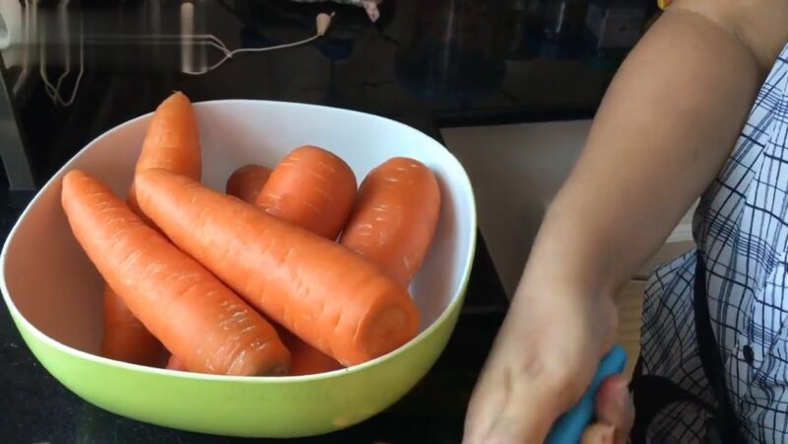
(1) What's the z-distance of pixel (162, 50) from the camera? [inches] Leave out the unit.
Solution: 43
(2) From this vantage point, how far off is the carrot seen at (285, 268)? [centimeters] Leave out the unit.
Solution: 73
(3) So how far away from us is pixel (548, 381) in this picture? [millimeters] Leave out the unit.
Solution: 704
